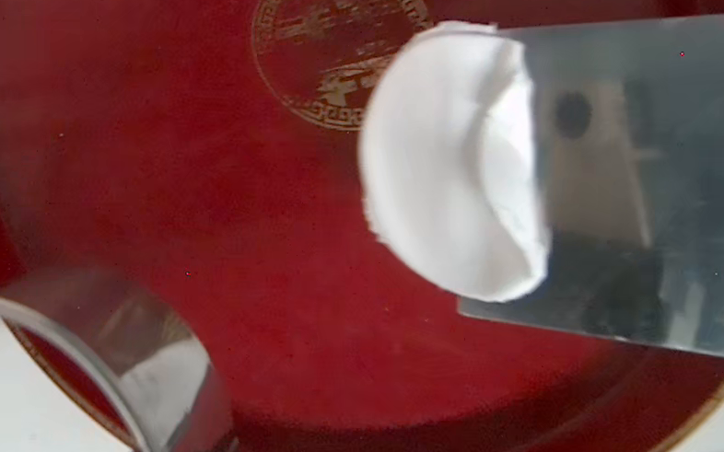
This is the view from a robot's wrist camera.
I need to know which of the surface at (x=411, y=118) and the surface at (x=372, y=440) is farther from the camera.
Options: the surface at (x=372, y=440) | the surface at (x=411, y=118)
-> the surface at (x=372, y=440)
Checking: how far is the surface at (x=29, y=162) from my camera right now?
Options: 20.0 cm | 10.7 cm | 71.0 cm | 37.7 cm
-> 20.0 cm
please estimate depth for the surface at (x=14, y=213)
Options: 19.6 cm | 11.7 cm
-> 19.6 cm
Quick one: depth of the surface at (x=451, y=267)?
Options: 3.8 cm | 8.2 cm | 38.8 cm | 17.9 cm
-> 17.9 cm
What's the 3D distance the surface at (x=411, y=118) to the surface at (x=29, y=162)?
Options: 13.2 cm | 6.5 cm | 1.6 cm | 3.3 cm
-> 13.2 cm
From the camera's viewpoint, is the surface at (x=559, y=151) closer in than the surface at (x=151, y=141)?
Options: Yes | No
-> Yes
What's the distance between the surface at (x=559, y=151) and the surface at (x=14, y=213)?
Options: 30.5 cm | 55.2 cm | 16.8 cm | 9.3 cm
-> 16.8 cm
